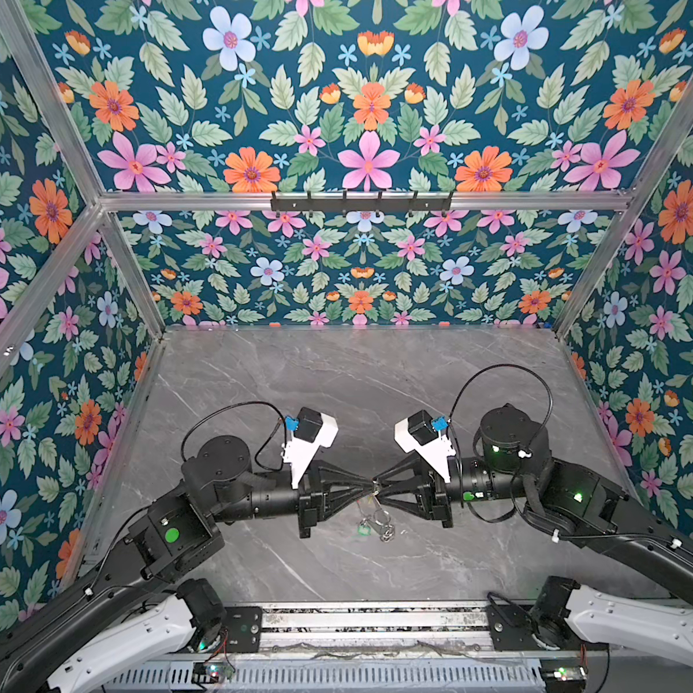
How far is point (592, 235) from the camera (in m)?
1.032
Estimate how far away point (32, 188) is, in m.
0.781
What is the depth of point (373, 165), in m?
0.902
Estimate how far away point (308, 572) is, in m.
0.826
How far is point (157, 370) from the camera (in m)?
1.161
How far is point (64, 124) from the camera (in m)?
0.816
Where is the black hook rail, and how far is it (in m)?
(343, 202), 0.936 m
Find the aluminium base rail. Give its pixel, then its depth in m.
(425, 647), 0.739 m
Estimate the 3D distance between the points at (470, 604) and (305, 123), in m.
0.976
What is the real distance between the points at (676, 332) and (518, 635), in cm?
66.8
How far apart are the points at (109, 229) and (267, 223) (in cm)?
36.3
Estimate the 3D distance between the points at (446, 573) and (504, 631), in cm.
13.1
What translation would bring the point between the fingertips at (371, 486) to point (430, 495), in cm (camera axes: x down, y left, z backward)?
0.4, -7.2, 2.3
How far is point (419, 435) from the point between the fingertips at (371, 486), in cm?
10.1
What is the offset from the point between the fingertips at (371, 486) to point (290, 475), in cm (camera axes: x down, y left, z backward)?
-2.3, 10.3, 3.5
